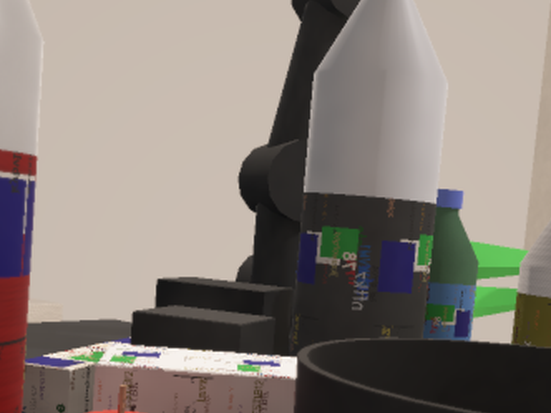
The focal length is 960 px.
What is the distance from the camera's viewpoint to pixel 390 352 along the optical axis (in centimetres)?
36.4

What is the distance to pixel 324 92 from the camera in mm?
620

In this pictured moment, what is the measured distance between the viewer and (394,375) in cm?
36.5

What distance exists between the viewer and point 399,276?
1.978 feet

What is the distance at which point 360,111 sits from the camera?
602 mm

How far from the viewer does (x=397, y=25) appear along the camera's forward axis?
61.6 centimetres
